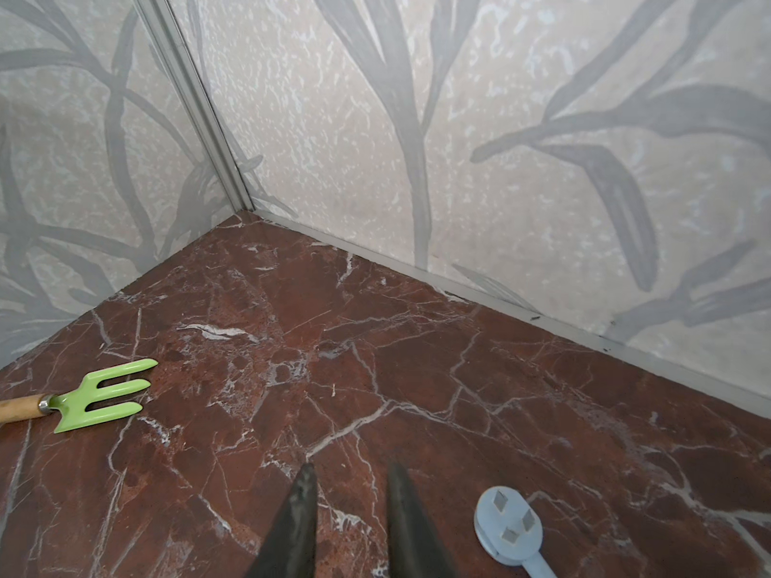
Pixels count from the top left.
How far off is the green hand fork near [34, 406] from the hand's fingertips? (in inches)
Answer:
16.5 in
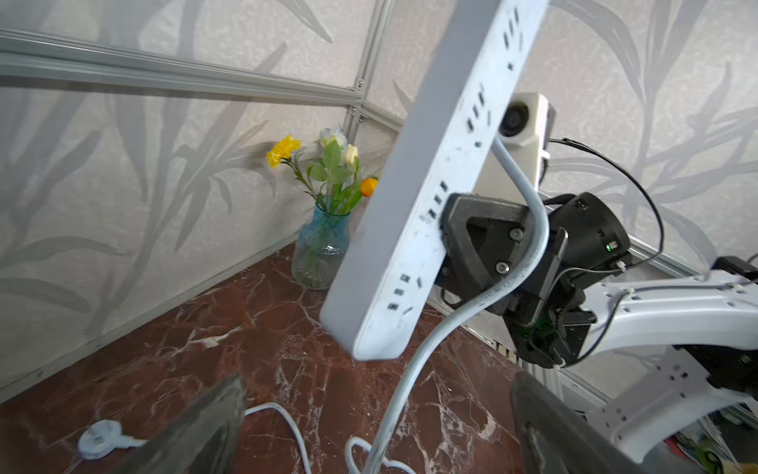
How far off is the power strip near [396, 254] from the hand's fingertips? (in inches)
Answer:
1.8 in
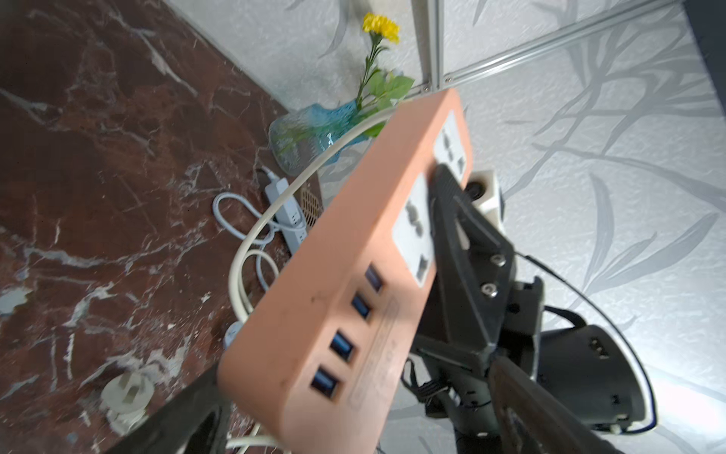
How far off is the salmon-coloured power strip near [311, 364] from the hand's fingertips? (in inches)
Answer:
1.5 in
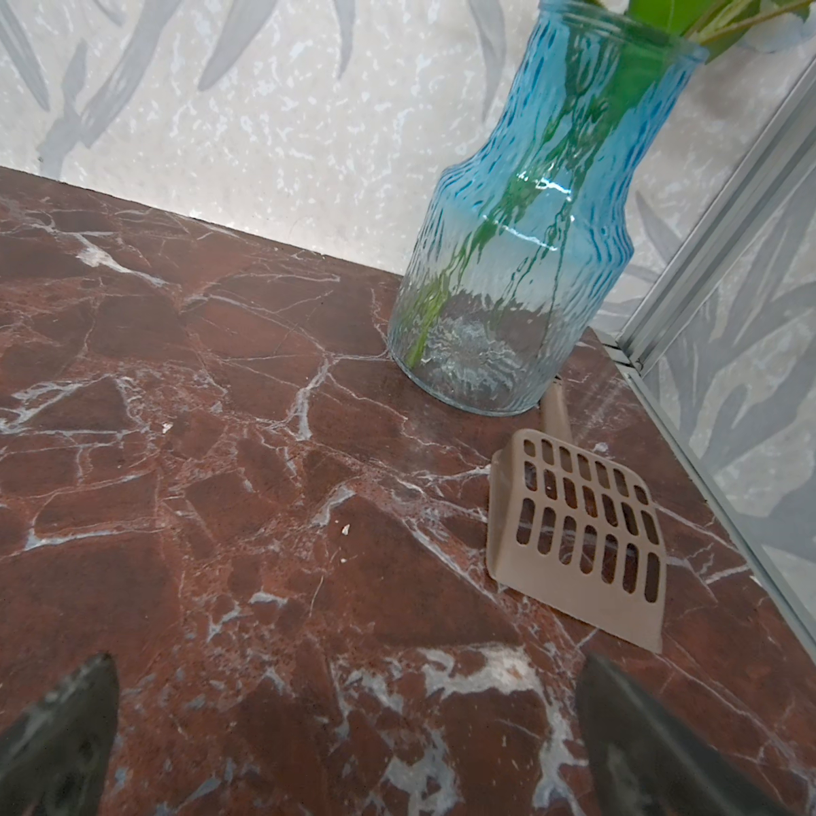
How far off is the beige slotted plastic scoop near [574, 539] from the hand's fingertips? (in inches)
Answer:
6.9 in
